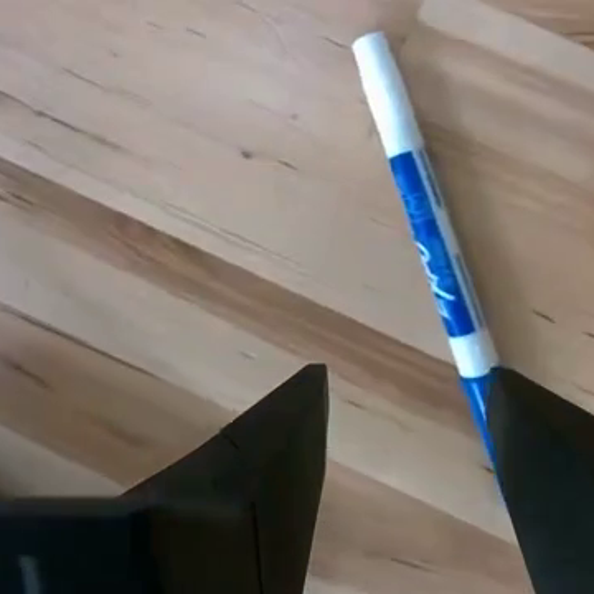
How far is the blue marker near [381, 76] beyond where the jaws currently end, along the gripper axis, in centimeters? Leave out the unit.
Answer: 4.4
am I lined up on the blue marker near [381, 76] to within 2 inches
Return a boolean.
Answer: False
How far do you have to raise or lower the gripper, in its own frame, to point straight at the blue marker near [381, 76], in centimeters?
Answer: 6.2 up
